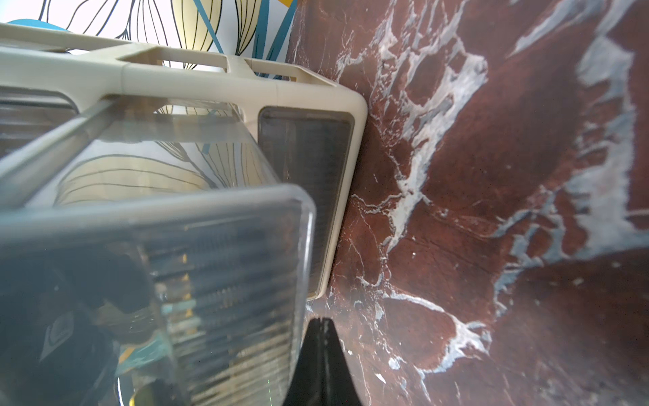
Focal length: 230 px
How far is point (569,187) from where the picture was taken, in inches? 2.8 in
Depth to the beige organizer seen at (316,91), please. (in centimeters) 14.4 cm
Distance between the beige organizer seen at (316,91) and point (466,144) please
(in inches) 3.5 in
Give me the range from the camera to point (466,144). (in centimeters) 10.2 cm
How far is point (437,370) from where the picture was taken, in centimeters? 12.5 cm
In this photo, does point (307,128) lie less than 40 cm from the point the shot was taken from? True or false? True
